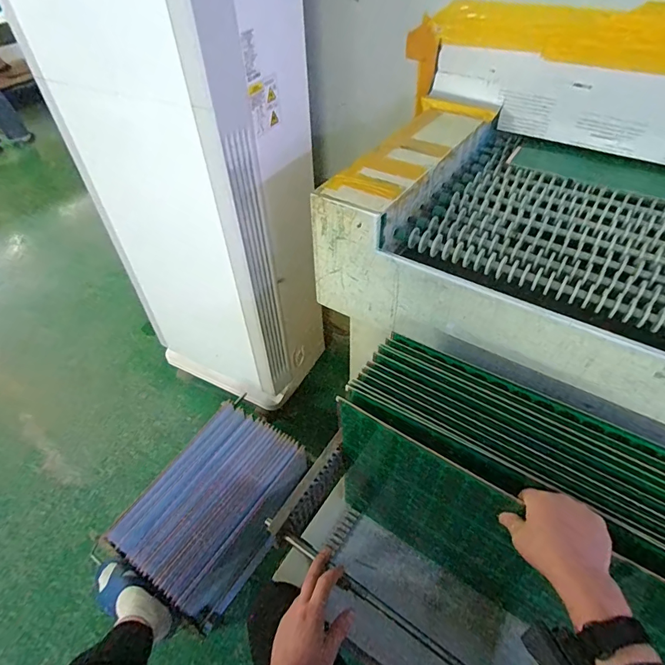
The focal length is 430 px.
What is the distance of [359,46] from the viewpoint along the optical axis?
1196 mm

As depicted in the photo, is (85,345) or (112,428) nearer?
(112,428)

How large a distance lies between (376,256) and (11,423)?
1876 mm

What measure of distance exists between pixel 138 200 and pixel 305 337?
80.9cm

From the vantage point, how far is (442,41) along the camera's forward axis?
1.10 meters

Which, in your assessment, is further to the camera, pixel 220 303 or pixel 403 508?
pixel 220 303

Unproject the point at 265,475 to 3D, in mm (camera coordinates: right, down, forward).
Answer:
(-199, 426, 1273)

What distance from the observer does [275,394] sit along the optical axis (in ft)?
5.55

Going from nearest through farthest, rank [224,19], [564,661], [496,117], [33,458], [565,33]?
[564,661], [224,19], [565,33], [496,117], [33,458]

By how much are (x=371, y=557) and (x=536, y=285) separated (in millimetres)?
646

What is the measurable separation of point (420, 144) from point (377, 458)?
71.8 cm

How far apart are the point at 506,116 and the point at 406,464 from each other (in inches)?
36.34

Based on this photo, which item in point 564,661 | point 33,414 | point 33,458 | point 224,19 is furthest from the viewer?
point 33,414

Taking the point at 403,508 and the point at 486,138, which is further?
the point at 486,138

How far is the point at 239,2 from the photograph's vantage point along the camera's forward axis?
87.0 cm

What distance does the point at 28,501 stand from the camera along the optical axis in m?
1.56

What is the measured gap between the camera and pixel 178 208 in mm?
1652

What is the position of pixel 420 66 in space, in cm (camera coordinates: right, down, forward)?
(23.9, -72.4, 115.9)

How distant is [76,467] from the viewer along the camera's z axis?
1.66 metres

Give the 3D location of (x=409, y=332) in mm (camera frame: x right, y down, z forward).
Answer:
(159, -1, 876)

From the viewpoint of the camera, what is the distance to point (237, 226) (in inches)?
45.04

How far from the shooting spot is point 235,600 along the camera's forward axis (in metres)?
1.29

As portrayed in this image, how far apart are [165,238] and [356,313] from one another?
1107mm
